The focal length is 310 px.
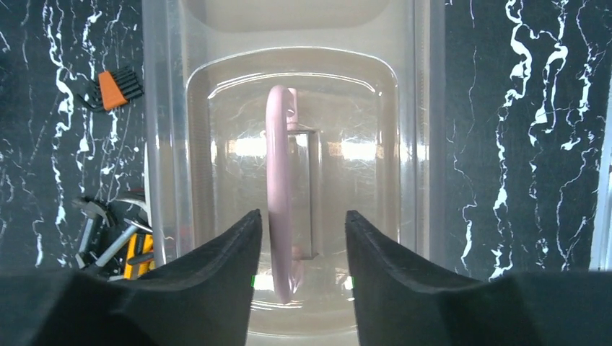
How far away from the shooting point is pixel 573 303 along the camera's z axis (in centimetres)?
3.2

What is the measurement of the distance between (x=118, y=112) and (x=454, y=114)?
1.469 ft

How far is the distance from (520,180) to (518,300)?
42.7 cm

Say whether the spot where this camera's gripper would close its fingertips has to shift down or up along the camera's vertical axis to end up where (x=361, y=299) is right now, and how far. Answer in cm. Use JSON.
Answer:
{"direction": "down", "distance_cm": 2.3}

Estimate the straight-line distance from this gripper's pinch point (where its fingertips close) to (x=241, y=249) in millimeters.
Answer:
52

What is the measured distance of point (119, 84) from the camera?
1.391ft

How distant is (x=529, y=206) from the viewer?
0.386 metres

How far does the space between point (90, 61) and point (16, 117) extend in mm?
141

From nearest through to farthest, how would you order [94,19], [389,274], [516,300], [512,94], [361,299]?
1. [516,300]
2. [389,274]
3. [361,299]
4. [512,94]
5. [94,19]

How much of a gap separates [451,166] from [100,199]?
0.482 m

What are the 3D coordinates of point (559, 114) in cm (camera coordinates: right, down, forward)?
(30.7, -7.4, 37.5)

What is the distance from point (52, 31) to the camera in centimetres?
43.4

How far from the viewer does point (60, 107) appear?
44.1 centimetres

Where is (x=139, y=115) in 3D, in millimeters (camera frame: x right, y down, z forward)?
(-230, -84, 429)

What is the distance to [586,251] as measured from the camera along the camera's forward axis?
15.06 inches

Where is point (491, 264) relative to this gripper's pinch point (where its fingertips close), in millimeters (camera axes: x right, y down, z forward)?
(238, 93, 246)

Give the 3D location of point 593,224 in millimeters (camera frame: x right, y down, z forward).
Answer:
(352, 59, 379)

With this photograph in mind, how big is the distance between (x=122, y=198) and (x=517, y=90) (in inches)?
21.16

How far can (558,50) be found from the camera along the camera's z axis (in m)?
0.370

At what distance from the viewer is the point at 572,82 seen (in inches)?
14.60

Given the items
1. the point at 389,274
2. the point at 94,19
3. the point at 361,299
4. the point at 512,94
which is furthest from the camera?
the point at 94,19

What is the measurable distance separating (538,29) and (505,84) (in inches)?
2.89

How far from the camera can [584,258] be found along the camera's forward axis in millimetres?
383

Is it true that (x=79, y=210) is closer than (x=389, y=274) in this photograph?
No

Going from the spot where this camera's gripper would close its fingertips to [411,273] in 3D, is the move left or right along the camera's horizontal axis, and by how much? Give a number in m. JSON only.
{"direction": "right", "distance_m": 0.027}

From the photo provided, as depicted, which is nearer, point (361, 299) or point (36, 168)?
point (361, 299)

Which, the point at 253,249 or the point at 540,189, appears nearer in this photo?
the point at 253,249
